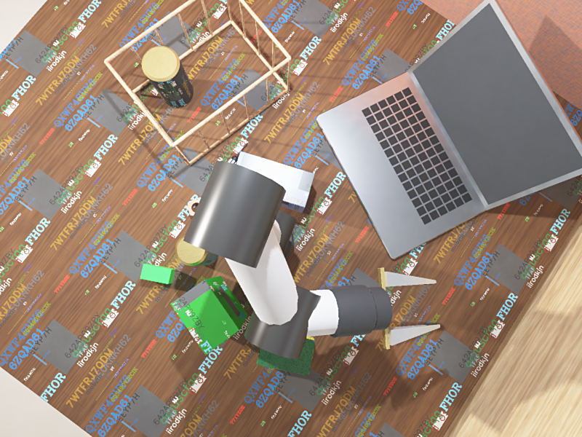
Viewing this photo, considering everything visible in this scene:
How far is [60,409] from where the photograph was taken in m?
0.724

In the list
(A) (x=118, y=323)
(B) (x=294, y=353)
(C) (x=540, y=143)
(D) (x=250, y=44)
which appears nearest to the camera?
(B) (x=294, y=353)

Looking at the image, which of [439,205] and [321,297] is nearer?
[321,297]

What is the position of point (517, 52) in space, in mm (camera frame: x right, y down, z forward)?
(371, -272, 640)

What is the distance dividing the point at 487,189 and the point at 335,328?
0.444m

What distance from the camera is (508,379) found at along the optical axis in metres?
0.730

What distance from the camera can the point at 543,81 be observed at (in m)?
0.628

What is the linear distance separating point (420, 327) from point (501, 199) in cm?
32.6

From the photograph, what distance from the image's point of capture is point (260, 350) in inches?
28.16

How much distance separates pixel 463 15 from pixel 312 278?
62.1 centimetres

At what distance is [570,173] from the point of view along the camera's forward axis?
643mm

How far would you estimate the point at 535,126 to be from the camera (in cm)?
65.8

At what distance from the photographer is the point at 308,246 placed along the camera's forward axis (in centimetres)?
77.4

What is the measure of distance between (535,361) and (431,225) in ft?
0.981

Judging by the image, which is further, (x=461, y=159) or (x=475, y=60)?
(x=461, y=159)

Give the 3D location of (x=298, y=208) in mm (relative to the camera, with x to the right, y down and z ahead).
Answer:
(14, -19, 738)

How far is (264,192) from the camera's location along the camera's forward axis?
1.272ft

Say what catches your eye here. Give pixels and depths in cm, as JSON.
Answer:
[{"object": "laptop", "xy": [453, 134], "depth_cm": 77.9}, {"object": "box", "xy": [210, 312], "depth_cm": 58.8}, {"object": "block", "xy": [158, 273], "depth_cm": 72.8}, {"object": "can", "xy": [167, 76], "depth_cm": 67.6}]
